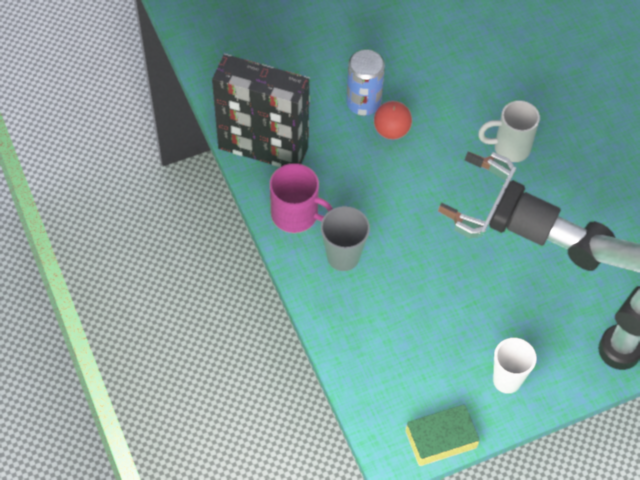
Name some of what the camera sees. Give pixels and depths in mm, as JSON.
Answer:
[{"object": "cup", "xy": [344, 234], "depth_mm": 2313}]

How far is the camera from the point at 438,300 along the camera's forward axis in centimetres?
228.3

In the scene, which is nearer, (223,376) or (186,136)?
(223,376)

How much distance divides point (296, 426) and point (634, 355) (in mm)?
890

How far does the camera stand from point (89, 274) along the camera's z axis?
3.020 m

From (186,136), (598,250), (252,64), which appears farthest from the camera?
(186,136)

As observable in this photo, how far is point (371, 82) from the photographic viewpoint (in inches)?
93.81

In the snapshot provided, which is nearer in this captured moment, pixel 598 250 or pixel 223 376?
pixel 598 250

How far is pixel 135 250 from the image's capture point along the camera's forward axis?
3.054 meters

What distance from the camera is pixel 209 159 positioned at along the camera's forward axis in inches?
125.28

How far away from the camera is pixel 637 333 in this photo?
6.895 ft

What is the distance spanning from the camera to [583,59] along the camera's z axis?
8.364 feet

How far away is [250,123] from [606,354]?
73.0 centimetres

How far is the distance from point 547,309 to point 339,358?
0.373m

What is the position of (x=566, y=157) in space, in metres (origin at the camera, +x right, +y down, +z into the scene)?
(0.456, -0.152, 2.436)

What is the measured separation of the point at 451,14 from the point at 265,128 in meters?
0.515

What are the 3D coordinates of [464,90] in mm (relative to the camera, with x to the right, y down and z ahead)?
(275, -285, 2508)

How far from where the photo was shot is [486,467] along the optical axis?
2.805 m
